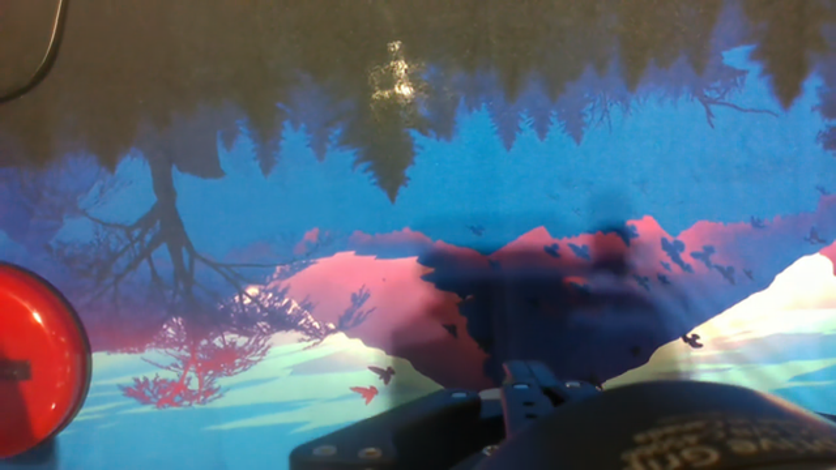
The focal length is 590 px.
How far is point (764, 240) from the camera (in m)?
0.426
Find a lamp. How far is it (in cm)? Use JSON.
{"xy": [38, 362], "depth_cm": 40.6}
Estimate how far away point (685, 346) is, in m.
0.437
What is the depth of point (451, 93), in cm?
40.7
